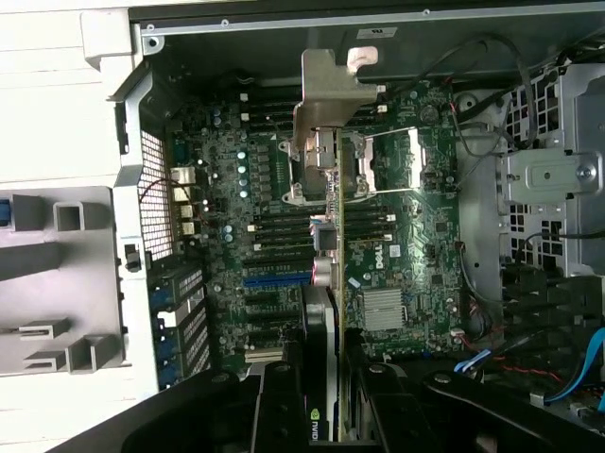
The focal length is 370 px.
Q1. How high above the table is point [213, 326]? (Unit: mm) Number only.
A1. 17

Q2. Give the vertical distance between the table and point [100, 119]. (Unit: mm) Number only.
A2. 0

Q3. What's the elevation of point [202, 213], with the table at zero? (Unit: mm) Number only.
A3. 21

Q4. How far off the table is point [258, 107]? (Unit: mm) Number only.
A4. 20

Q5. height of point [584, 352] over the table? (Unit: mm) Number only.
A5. 94

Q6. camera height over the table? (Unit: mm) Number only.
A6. 420

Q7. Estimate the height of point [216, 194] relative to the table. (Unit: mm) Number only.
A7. 16

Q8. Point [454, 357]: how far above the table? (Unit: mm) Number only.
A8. 15

